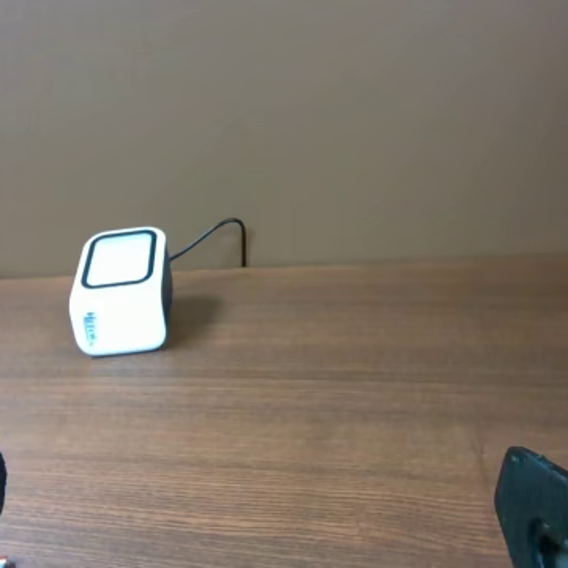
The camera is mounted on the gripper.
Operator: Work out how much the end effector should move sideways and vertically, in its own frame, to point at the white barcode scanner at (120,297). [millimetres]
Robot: To line the gripper up with the white barcode scanner at (120,297) in its own frame, it should move 124 millimetres to the left and 140 millimetres down.
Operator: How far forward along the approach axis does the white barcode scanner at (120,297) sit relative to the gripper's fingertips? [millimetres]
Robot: Approximately 358 millimetres.
